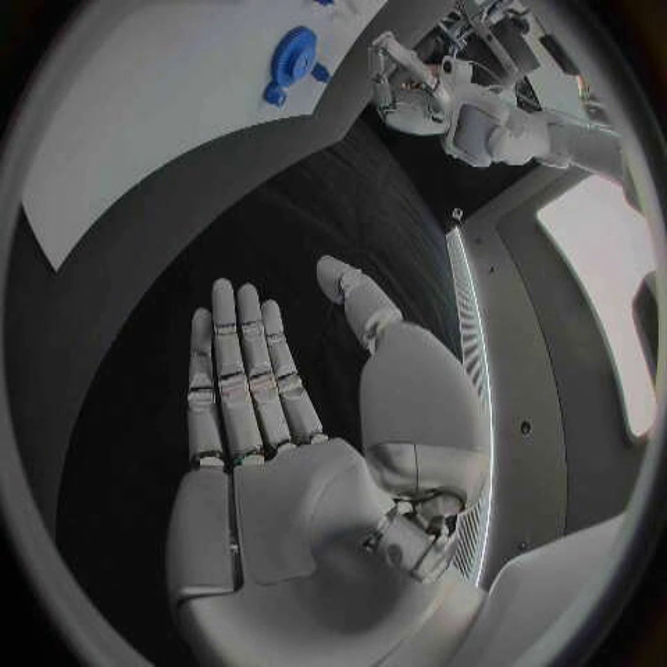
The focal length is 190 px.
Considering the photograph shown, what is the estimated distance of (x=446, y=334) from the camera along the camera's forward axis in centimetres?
142.4

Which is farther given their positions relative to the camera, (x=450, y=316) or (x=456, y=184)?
(x=456, y=184)

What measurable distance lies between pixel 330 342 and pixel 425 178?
3271mm

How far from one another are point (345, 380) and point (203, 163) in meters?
0.609

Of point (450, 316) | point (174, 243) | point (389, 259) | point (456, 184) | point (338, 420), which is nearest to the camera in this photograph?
point (174, 243)

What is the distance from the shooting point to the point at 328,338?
66.7 centimetres

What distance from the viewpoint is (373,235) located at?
1.110m

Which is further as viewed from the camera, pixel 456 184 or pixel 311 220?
pixel 456 184

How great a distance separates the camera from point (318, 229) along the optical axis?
827mm

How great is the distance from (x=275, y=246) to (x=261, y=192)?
251mm

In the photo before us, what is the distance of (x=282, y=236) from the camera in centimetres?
69.0

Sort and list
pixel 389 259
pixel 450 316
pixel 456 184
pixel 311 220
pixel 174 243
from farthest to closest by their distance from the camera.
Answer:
pixel 456 184, pixel 450 316, pixel 389 259, pixel 311 220, pixel 174 243

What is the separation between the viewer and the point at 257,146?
213 millimetres

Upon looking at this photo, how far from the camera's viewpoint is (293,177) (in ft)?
2.787

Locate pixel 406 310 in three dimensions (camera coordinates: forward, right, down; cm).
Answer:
(107.0, 46.5, -10.6)

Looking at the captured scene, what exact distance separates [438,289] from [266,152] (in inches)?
70.33

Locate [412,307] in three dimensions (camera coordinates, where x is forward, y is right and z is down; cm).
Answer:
(113.1, 53.2, -12.8)

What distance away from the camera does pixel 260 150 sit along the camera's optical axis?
0.229m

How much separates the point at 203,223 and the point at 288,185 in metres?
0.738

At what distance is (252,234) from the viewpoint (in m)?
0.614

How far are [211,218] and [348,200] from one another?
1033 millimetres

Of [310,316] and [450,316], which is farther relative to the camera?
[450,316]

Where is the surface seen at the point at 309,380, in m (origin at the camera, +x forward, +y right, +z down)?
(0.570, -0.061, 0.117)
